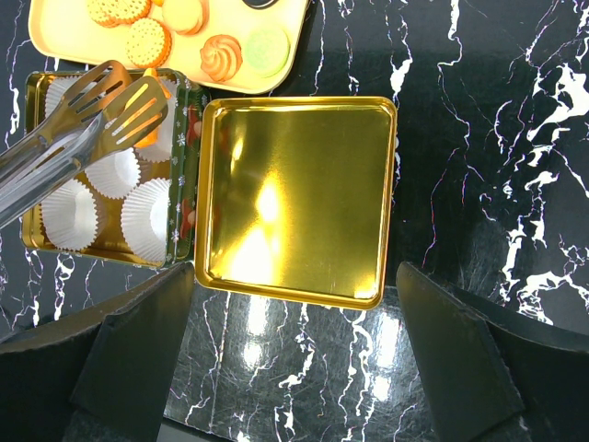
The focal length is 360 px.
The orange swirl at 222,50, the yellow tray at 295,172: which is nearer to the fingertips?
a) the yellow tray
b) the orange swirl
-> a)
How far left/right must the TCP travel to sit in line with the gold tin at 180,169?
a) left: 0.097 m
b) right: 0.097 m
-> a)
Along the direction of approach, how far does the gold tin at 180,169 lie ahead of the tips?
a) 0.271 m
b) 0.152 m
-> b)
